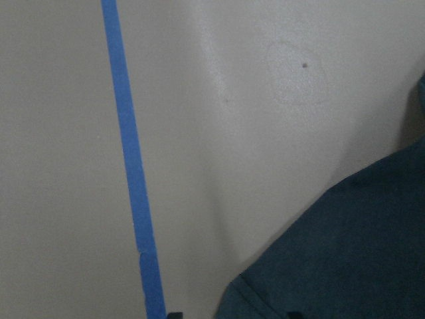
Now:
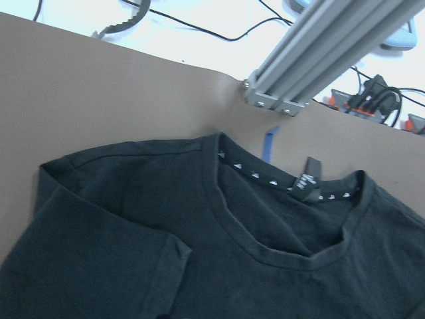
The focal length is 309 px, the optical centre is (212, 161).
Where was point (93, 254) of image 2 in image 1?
out of view
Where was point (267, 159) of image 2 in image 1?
out of view
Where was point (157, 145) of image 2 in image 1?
out of view
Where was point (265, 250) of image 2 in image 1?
out of view
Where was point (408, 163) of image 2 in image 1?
out of view
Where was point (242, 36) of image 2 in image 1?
out of view
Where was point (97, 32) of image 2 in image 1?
out of view
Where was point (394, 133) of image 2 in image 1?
out of view
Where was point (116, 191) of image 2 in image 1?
out of view
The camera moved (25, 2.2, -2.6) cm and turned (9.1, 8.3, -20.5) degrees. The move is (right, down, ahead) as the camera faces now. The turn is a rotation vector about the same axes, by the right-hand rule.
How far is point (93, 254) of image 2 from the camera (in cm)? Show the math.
Match in image 1: out of view, so can't triangulate
Depth ≈ 24.1 cm
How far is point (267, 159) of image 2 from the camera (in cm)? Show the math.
Match in image 1: out of view, so can't triangulate
Depth ≈ 33.2 cm
